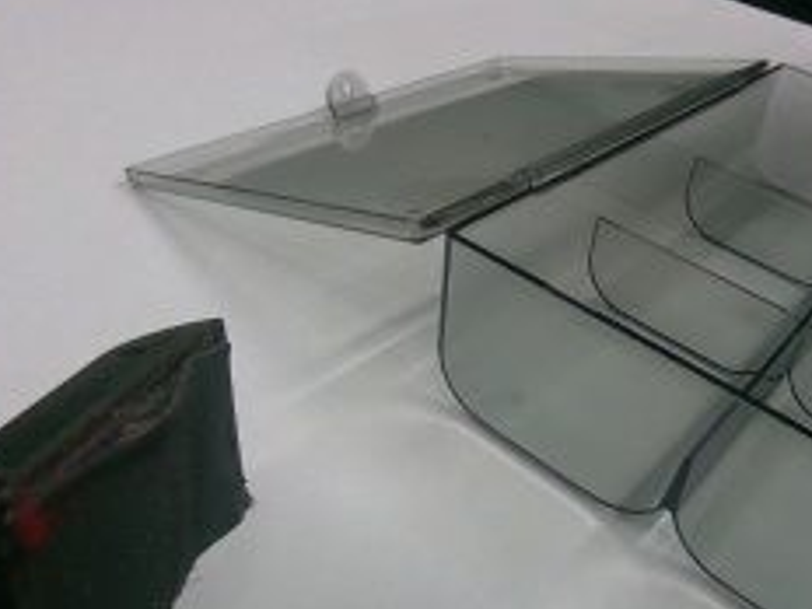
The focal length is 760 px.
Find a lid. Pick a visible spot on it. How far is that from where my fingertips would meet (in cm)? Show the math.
Where the fingertips would meet: at (594, 372), depth ≈ 11.2 cm
Lid: at (407, 159), depth ≈ 26.5 cm
Forward = object depth - fingertip depth = 26.5 - 11.2 = 15.3 cm
Right of the fingertips ≈ -5.0 cm
Down from the fingertips ≈ -6.5 cm
Straight-line distance = √(forward² + right² + down²) = √(15.3² + (-5.0)² + (-6.5)²) = 17.4 cm
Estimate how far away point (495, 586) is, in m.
0.139
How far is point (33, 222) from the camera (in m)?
0.205
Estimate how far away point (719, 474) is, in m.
0.132
